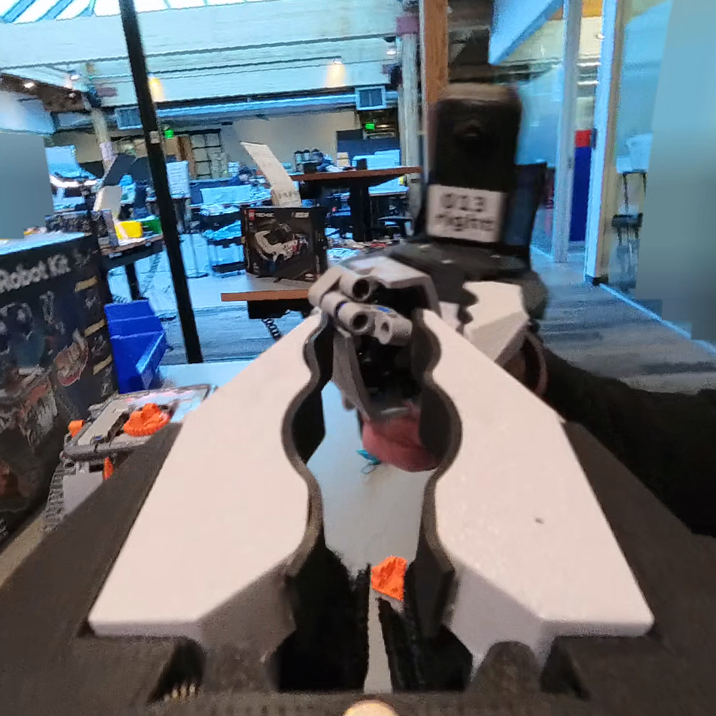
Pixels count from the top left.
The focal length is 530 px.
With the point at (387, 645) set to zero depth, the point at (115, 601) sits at -23.7 centimeters.
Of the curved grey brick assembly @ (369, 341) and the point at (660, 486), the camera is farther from the point at (660, 486).
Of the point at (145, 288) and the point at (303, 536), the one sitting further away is the point at (145, 288).
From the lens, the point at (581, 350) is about 294.6 centimeters away.
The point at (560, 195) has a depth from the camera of 496.1 centimeters.
